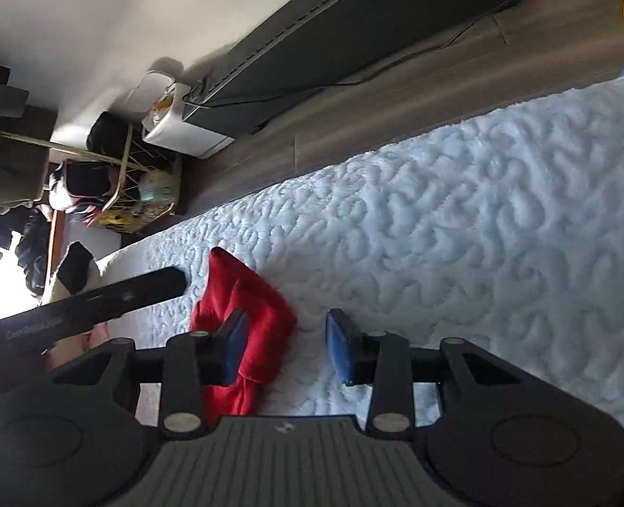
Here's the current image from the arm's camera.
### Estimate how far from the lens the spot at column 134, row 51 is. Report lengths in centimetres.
~82.2 centimetres.

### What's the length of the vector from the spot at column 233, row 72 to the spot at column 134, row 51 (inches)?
~14.5 inches.

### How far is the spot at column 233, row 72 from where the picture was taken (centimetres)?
~76.8 centimetres.

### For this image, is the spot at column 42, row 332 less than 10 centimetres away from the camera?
Nope.

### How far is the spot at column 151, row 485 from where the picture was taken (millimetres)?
~40 millimetres.

